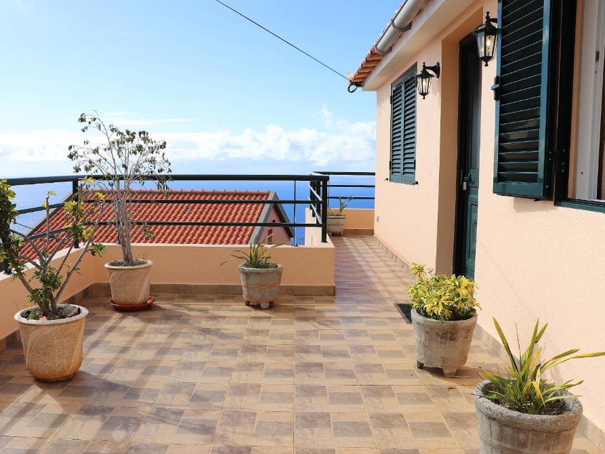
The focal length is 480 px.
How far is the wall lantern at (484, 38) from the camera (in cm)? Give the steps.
Edge pixels: (489, 11), (480, 60)
Real size ≈ 34.9 cm
Size in the image = √((489 − 480)² + (60 − 11)²) = 50 px
Depth = focal length × real size / size in the image = 480 × 34.9 / 50 = 335.0 cm
